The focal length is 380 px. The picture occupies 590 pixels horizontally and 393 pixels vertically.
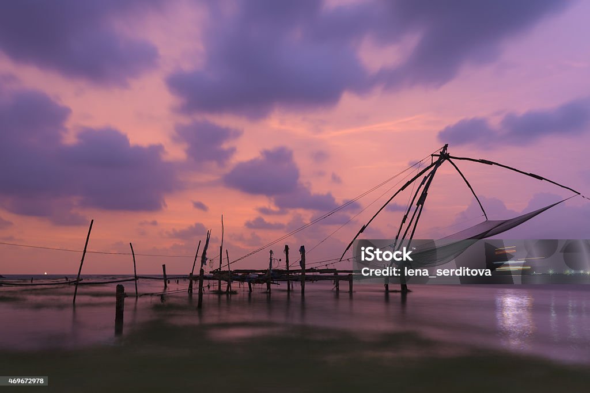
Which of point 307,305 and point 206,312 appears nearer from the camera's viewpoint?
point 206,312

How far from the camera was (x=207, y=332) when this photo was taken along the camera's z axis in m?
15.7

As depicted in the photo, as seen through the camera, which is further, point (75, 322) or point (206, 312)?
point (206, 312)

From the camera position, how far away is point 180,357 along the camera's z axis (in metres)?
11.4

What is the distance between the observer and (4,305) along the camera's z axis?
1067 inches

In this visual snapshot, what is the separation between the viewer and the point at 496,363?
10633 millimetres

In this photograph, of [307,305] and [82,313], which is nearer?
[82,313]

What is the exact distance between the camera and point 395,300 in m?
31.9

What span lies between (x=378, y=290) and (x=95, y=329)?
37.5 m

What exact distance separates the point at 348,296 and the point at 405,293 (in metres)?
5.72

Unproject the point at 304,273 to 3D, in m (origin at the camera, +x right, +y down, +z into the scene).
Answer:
(0.83, 6.75, 33.38)

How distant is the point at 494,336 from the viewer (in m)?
15.0

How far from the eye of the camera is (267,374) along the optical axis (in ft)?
31.1

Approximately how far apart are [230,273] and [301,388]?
23123 mm

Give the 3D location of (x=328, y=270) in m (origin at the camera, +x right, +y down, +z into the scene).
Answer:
(2.99, 6.54, 33.88)

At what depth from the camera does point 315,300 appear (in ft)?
103

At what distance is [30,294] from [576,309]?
161 feet

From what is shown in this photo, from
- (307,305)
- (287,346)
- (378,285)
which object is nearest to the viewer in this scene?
(287,346)

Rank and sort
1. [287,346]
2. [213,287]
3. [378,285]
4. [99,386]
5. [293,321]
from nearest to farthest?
[99,386] → [287,346] → [293,321] → [213,287] → [378,285]

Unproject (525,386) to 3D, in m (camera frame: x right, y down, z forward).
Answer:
(5.20, 4.31, 8.63)

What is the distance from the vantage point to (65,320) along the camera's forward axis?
19297mm

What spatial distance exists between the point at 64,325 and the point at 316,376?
1414 cm

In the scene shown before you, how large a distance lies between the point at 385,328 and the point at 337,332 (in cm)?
247
